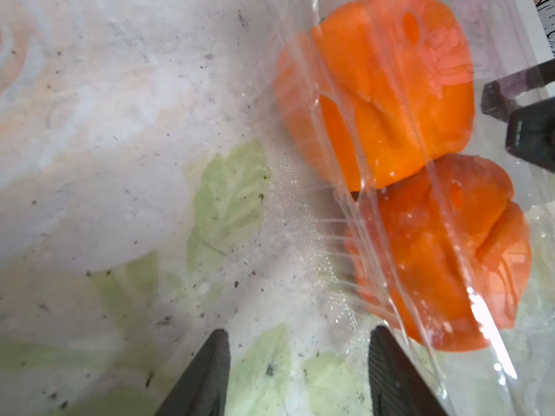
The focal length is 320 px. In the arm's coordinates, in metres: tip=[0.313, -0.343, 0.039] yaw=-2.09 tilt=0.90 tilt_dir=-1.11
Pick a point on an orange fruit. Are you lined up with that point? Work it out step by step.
Orange fruit: pixel (391, 47)
Going straight down, the gripper lands at: (253, 327)
Gap right in the image ≈ 0.025 m
Gap up in the image ≈ 0.093 m
Image right, in the arm's axes = (cos(yaw), sin(yaw)) = (cos(-2.09), sin(-2.09)) = (-0.496, -0.868)
Image up, in the arm's axes = (-sin(yaw), cos(yaw)) = (0.868, -0.496)
Move = gap right × image right + gap up × image up = 0.025 × (-0.496, -0.868) + 0.093 × (0.868, -0.496) = (0.068, -0.068) m
Target = tip + move = (0.313, -0.343) + (0.068, -0.068) = (0.381, -0.411) m
Length of the move = √(0.068² + (-0.068)²) = 0.096 m
Lined up (within 0.02 m)? 0.096 ≥ 0.02, so no
